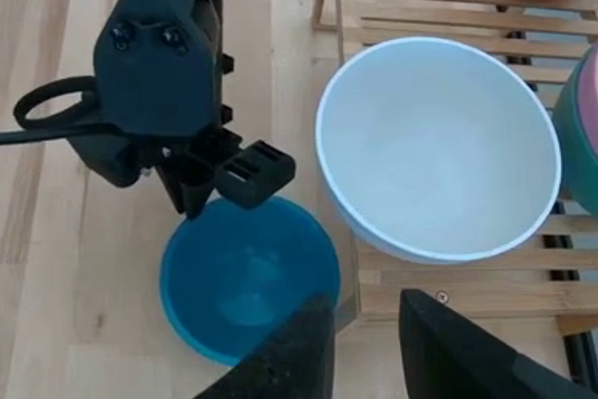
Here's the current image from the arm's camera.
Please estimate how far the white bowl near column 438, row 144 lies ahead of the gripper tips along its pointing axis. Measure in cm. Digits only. 25.0
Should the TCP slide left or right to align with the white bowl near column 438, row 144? right
